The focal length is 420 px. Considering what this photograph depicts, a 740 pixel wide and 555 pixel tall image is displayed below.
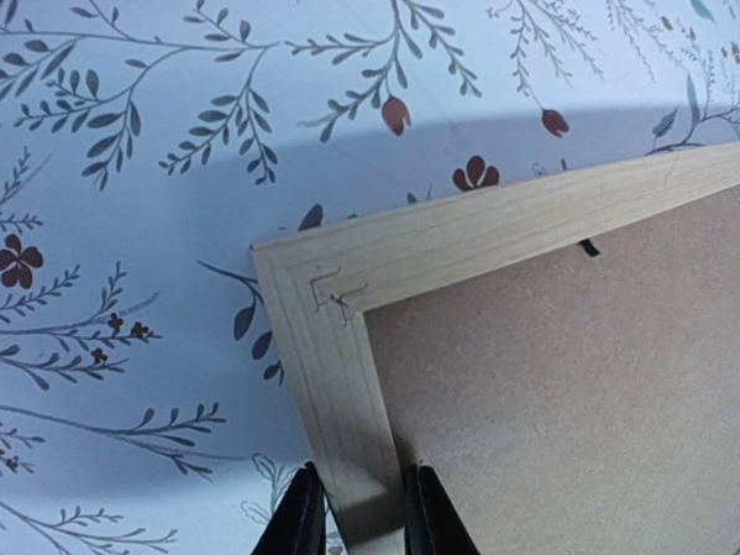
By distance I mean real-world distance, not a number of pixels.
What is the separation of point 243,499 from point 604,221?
12.8cm

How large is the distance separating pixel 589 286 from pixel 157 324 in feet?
0.392

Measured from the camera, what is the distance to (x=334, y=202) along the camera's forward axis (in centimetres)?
10.5

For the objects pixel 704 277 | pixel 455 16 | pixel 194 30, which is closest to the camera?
pixel 194 30

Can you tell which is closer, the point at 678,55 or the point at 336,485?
the point at 336,485

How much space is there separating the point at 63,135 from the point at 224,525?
0.115 metres

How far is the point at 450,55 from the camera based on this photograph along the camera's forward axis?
0.362ft

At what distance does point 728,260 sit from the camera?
0.458ft

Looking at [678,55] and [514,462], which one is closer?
[514,462]

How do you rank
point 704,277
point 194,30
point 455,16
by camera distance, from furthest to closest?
point 704,277 → point 455,16 → point 194,30

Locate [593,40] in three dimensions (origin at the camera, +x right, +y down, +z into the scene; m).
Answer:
(0.085, -0.089, 0.127)

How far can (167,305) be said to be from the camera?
95 millimetres

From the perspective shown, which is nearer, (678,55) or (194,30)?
(194,30)

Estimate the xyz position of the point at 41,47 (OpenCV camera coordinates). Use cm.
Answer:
(-8.7, -6.1, 7.6)

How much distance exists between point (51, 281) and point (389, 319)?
8.5cm

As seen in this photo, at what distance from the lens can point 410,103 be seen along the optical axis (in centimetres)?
10.8

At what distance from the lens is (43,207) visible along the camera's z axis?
0.082 metres

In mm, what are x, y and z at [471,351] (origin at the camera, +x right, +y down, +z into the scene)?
(26, 19, 105)

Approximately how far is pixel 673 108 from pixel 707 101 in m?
0.040

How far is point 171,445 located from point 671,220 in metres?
0.175

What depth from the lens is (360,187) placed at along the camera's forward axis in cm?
10.6

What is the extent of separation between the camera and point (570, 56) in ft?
0.406

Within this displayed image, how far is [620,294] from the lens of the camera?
119 mm
